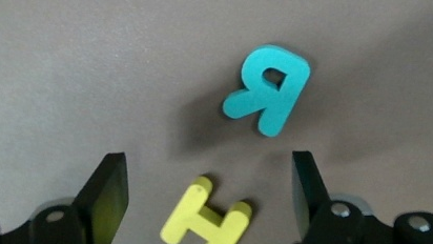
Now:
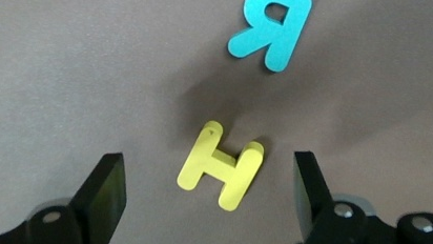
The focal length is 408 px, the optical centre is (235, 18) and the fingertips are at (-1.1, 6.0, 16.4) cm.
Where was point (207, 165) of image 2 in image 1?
[192, 222]
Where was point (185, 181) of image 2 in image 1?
[169, 235]
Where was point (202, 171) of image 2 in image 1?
[186, 228]
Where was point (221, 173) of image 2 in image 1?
[205, 231]
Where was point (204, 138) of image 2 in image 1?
[191, 194]
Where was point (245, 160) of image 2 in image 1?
[230, 221]
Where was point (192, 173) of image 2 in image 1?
[177, 228]
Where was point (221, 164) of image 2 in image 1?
[206, 222]
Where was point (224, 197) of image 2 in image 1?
out of view
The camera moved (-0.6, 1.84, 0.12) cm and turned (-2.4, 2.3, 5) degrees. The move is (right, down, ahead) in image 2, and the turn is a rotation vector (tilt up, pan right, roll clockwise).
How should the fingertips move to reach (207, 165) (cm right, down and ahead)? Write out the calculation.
Same point in image 1: (192, 222)
Lens distortion: small
Without the rotation = (192, 222) rotated by (2.4, -2.3, -5) degrees = (193, 205)
Shift in y = 205 - 165 = 40 px
Pixels from centre = 205 - 18 = 187 px
Depth = (focal length × move down - pixels from centre × move ahead) / shift = (408 × 1.84 - 187 × 0.12) / 40 = (750.72 - 22.44) / 40 = 728.28 / 40 = 18.2 cm
Right of the camera = (x - centre x) × depth / focal length = (207 - 235) × 18.2 / 408 = -1.2 cm
Down from the camera = (y - centre y) × depth / focal length = (165 - 18) × 18.2 / 408 = 6.6 cm
From the fingertips = (right, down, depth) - fingertips = (-1.2, 6.6, 18.2) - (-1.1, 6.0, 16.4) = (-0.1, 0.6, 1.8) cm
Would closing now pinch that exact spot? no
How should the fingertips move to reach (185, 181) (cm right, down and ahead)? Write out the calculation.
Same point in image 1: (169, 235)
Lens distortion: small
Without the rotation = (169, 235) rotated by (2.4, -2.3, -5) degrees = (172, 220)
Shift in y = 220 - 181 = 39 px
Pixels from centre = 220 - 18 = 202 px
Depth = (focal length × move down - pixels from centre × move ahead) / shift = (408 × 1.84 - 202 × 0.12) / 39 = (750.72 - 24.24) / 39 = 726.48 / 39 = 18.6 cm
Right of the camera = (x - centre x) × depth / focal length = (185 - 235) × 18.6 / 408 = -2.3 cm
Down from the camera = (y - centre y) × depth / focal length = (181 - 18) × 18.6 / 408 = 7.4 cm
From the fingertips = (right, down, depth) - fingertips = (-2.3, 7.4, 18.6) - (-1.1, 6.0, 16.4) = (-1.2, 1.4, 2.2) cm
Would closing now pinch that exact spot? no
